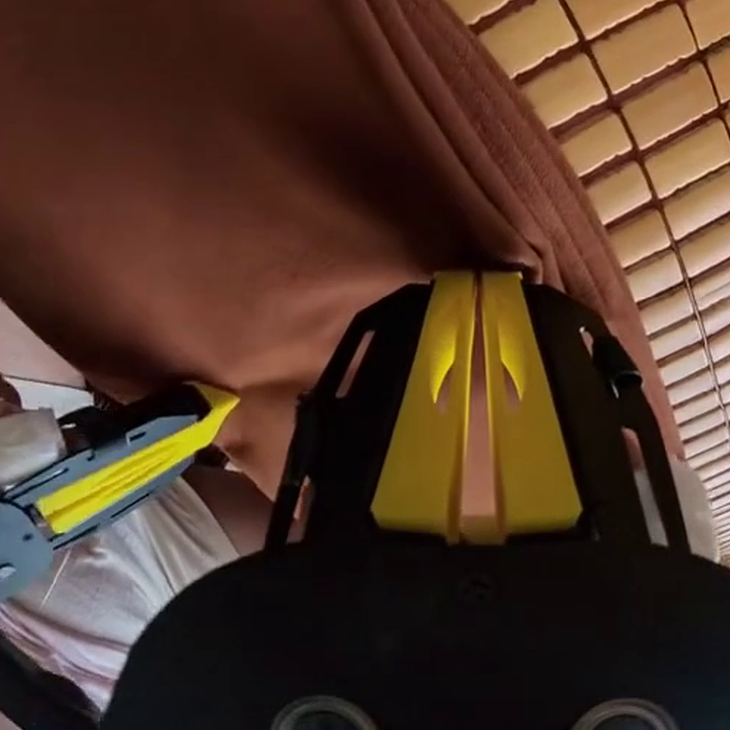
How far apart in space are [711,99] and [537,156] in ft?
0.278

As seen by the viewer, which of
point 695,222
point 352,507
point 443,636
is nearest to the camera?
point 443,636

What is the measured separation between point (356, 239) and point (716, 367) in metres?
0.233

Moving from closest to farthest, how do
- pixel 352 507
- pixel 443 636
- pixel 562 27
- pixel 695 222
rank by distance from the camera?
pixel 443 636 → pixel 352 507 → pixel 562 27 → pixel 695 222

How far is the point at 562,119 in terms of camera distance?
127 millimetres

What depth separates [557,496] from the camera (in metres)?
0.063

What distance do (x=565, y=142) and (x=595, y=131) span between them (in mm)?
13

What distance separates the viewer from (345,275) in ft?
0.548

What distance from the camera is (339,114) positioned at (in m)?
0.126

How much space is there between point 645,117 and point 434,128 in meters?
0.089

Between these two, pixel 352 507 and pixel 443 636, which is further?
pixel 352 507

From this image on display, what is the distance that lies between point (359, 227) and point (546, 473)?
117 millimetres

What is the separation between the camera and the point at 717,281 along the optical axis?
15.9cm

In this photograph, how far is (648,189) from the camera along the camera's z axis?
13.7 cm

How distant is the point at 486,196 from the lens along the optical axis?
134mm

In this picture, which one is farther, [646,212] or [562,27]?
[646,212]

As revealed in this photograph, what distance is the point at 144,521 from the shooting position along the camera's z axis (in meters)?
0.429

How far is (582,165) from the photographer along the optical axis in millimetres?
138

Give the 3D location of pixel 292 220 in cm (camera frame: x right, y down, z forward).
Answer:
(-3.0, -5.5, 15.6)

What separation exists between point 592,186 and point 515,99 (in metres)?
0.053

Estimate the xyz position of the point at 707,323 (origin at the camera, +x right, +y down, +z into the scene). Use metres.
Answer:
(0.189, -0.014, 0.178)

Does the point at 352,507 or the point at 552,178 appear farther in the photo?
the point at 552,178

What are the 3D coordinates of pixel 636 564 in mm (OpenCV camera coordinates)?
(35, 30, 47)
